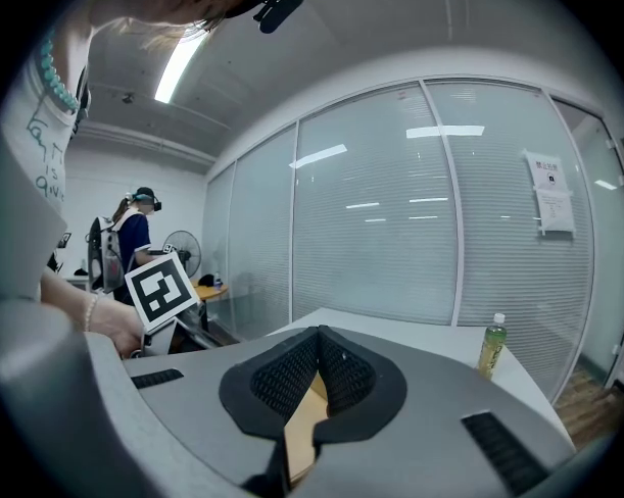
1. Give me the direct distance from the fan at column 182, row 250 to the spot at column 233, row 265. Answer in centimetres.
116 centimeters
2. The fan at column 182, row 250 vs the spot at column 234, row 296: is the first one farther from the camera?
yes
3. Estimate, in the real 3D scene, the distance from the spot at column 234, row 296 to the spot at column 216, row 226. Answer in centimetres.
104 centimeters
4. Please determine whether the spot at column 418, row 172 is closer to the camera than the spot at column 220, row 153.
yes
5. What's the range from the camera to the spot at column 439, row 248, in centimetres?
65 centimeters
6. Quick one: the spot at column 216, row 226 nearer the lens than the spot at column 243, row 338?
no
